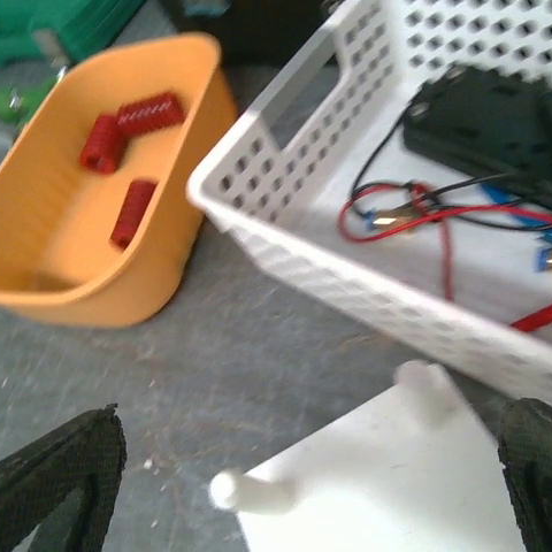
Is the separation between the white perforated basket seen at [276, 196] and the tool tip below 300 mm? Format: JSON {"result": true}
